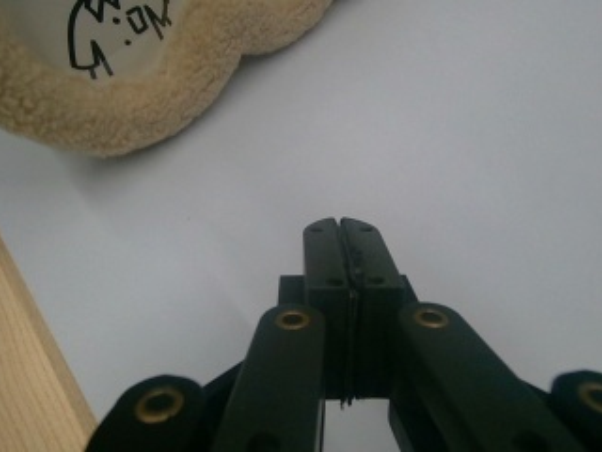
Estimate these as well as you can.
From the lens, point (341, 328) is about 8.0 cm away.
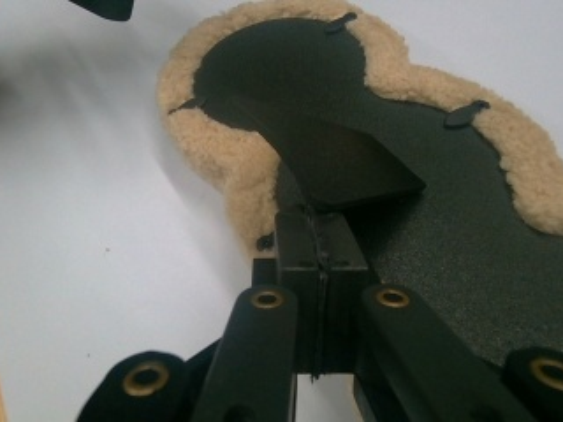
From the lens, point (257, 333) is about 6.3 cm away.
